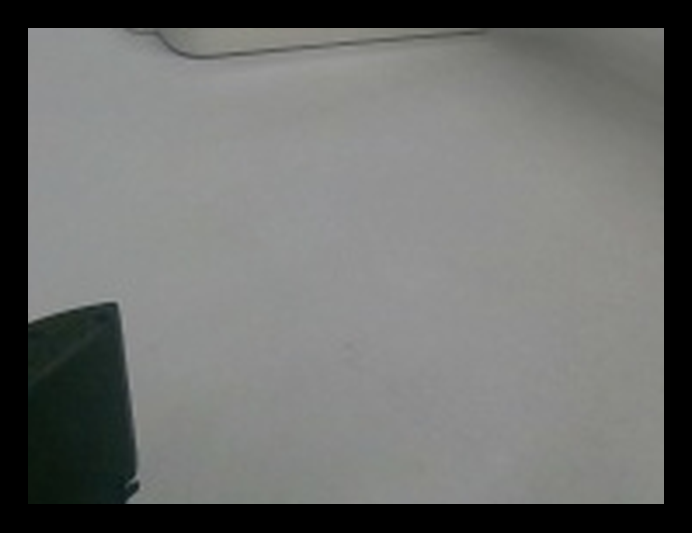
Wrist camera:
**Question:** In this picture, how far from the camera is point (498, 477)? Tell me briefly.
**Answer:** Roughly 18.1 centimeters from the viewpoint.

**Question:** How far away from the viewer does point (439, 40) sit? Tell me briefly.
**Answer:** Maybe 35.3 centimeters.

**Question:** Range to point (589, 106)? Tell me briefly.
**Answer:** Estimated at 33.4 centimeters.

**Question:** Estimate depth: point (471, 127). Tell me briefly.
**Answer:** Roughly 30.2 centimeters.

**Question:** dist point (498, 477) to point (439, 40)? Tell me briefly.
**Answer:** Straight line: 23.4 centimeters.

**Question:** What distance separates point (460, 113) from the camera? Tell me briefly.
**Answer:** Looks like 30.8 centimeters.

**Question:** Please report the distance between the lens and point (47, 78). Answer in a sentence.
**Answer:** Its depth is about 27.5 centimeters.

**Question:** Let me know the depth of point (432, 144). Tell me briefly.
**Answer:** Estimated at 28.7 centimeters.

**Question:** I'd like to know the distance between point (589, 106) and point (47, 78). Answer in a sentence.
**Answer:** It's about 22.2 centimeters.

